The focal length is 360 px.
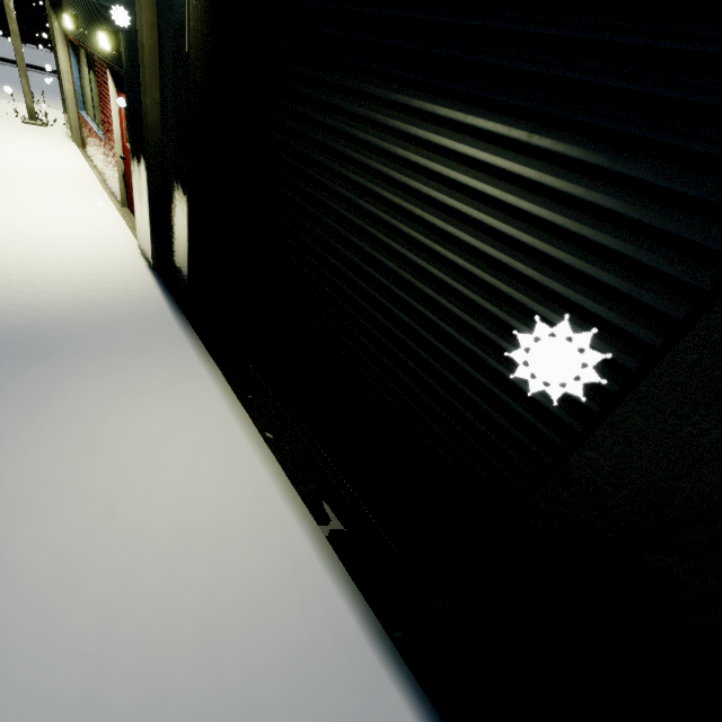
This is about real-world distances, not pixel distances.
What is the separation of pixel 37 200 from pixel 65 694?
8.11 meters

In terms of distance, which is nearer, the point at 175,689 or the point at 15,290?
the point at 175,689

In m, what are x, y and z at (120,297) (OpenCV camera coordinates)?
(-3.39, -0.90, 5.08)

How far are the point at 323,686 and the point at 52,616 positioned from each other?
1774 mm

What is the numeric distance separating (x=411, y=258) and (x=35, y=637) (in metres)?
3.32

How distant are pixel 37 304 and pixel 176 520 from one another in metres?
3.60

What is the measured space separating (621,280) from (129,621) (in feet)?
11.3

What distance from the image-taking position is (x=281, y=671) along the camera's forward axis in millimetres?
2359

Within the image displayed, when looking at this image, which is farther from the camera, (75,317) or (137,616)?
(75,317)

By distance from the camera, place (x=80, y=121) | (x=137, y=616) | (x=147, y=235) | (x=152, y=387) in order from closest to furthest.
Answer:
(x=137, y=616), (x=152, y=387), (x=147, y=235), (x=80, y=121)

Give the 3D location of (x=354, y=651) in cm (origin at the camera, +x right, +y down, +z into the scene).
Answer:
(-4, 206, 256)

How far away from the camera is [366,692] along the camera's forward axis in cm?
239

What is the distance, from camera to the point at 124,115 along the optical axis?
666 centimetres

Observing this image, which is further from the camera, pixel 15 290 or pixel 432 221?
pixel 15 290

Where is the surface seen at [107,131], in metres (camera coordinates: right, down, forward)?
(-5.21, -4.72, 7.43)

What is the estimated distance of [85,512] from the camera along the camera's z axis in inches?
109

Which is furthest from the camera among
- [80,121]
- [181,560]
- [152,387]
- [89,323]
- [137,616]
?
[80,121]

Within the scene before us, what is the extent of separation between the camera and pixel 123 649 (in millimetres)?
2240

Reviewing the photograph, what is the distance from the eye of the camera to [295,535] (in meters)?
3.08

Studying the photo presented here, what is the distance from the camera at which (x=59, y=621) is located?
2.26 meters

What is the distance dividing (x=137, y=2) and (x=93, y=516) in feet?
17.7

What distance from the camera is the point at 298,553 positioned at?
2.98 metres

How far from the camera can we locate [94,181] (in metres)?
8.30
